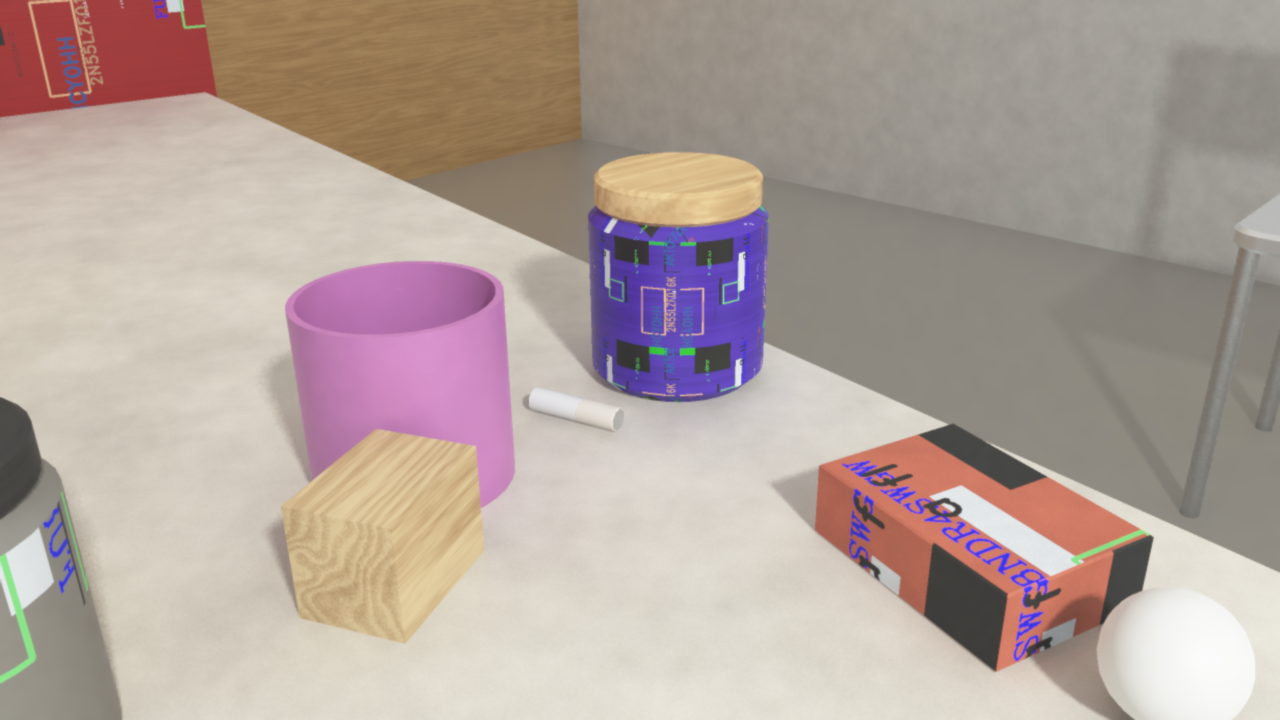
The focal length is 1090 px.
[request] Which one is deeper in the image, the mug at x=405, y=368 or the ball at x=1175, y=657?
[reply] mug
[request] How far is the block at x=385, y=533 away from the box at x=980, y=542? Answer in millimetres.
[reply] 185
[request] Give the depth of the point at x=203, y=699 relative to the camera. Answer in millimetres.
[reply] 325
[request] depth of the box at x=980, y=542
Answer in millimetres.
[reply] 345
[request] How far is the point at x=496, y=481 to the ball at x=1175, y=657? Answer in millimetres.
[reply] 241
